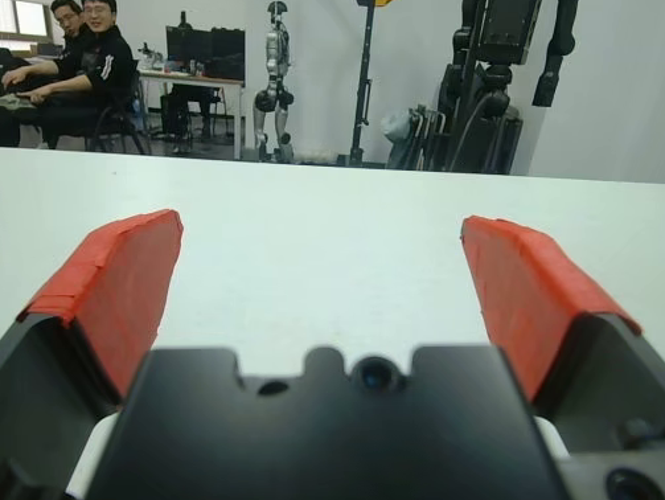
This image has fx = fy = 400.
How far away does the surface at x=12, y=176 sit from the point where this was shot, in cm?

49cm

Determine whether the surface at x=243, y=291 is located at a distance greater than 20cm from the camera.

yes

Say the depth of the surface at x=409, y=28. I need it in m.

2.33m

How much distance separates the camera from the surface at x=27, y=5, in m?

3.61m

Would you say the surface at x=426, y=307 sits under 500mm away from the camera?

yes

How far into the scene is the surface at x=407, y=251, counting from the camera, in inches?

15in

